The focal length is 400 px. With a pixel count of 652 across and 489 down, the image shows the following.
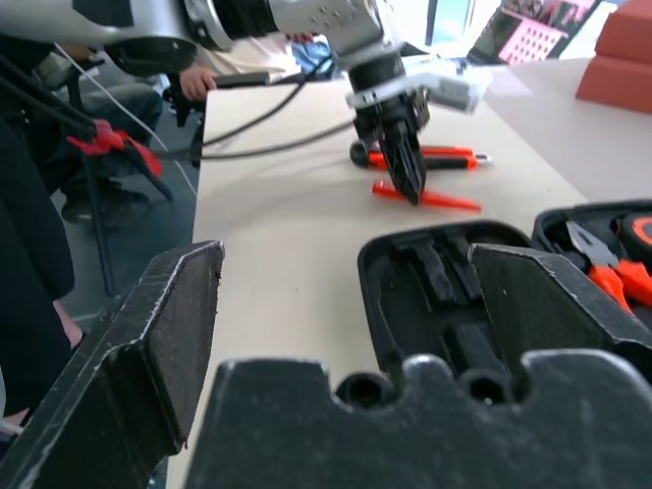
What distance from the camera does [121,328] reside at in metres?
0.060

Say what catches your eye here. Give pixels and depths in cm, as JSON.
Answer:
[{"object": "utility knife", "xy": [433, 157], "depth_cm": 43.7}]

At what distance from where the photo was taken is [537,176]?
0.424m

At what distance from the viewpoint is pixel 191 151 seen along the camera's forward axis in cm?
47.1

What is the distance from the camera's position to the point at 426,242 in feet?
1.049

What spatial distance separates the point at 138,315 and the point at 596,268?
321 mm

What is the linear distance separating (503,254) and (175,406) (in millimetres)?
72

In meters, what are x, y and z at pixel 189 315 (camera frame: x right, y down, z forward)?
(-0.025, 0.014, 0.076)

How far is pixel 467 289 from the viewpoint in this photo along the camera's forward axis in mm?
292

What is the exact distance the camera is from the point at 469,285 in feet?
0.969

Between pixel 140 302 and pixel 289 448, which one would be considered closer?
pixel 289 448

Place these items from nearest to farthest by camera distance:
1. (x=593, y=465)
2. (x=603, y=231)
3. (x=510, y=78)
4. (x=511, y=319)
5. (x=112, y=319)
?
(x=593, y=465)
(x=112, y=319)
(x=511, y=319)
(x=603, y=231)
(x=510, y=78)

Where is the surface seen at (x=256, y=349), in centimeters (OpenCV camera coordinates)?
(-4.5, 7.4, 28.1)

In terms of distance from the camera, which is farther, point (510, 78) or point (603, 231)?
point (510, 78)

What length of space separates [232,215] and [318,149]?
0.479ft

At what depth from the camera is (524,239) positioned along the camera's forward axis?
0.314 meters

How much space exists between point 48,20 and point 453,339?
0.355m

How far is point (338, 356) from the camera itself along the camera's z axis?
0.275m
